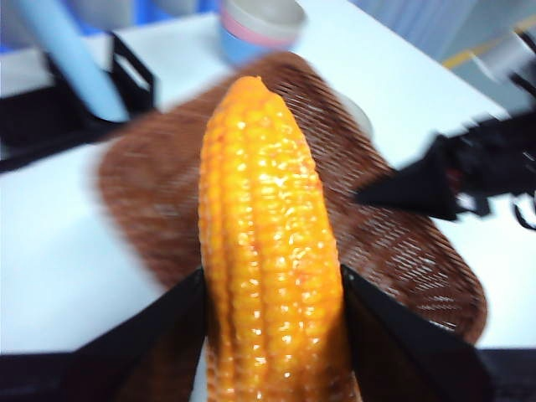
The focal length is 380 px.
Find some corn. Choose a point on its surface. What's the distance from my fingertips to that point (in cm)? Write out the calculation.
Where the fingertips would meet: pixel (274, 278), depth ≈ 13.3 cm
Corn: pixel (278, 347), depth ≈ 10.1 cm
Ahead = object depth − fingertip depth = 10.1 − 13.3 = -3.2 cm
Right of the fingertips ≈ 0.1 cm
Down from the fingertips ≈ 1.2 cm
Straight-line distance = √(ahead² + right² + down²) = √((-3.2)² + 0.1² + 1.2²) = 3.4 cm
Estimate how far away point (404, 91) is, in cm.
79.0
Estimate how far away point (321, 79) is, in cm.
33.6
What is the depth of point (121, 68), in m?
0.546
